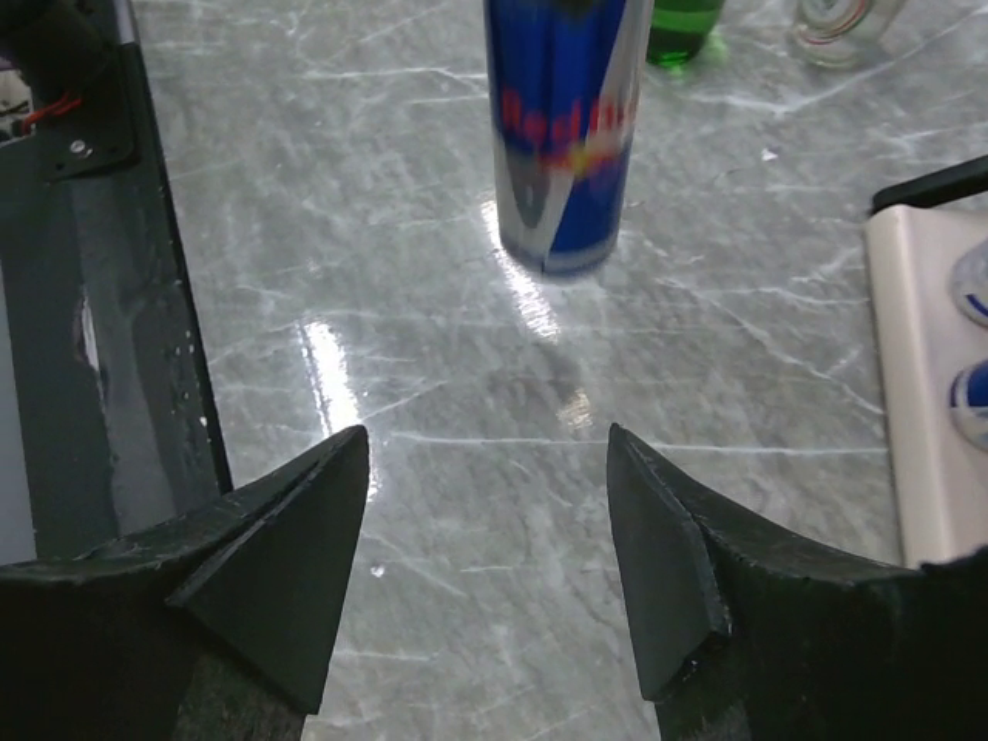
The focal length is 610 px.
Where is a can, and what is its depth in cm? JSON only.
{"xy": [564, 57], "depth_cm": 18.7}
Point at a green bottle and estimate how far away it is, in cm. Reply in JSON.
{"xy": [684, 23], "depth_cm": 41.3}
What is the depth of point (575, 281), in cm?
40.7
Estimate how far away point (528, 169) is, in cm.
22.8
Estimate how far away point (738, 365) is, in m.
0.39
